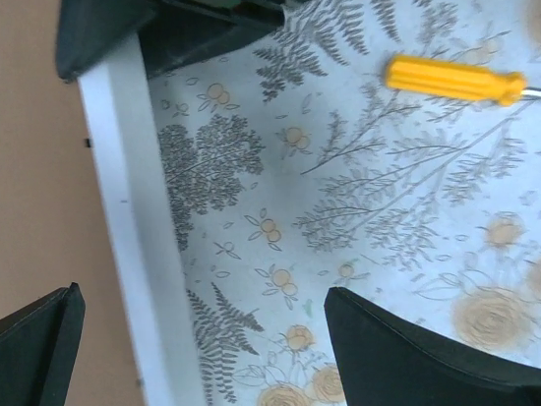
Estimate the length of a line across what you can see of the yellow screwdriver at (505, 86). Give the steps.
Real size ~ 1.9 cm
Edge pixels: (503, 106), (508, 72)
Size in the image = sqrt((508 - 503)**2 + (106 - 72)**2) = 34 px
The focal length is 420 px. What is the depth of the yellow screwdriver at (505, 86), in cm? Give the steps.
Depth = focal length * real size / size in the image = 420 * 1.9 / 34 = 23.5 cm
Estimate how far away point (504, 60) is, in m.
0.228
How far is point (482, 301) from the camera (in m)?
0.253
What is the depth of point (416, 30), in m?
0.238
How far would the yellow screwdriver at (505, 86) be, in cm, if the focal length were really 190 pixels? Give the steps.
Depth = focal length * real size / size in the image = 190 * 1.9 / 34 = 10.6 cm
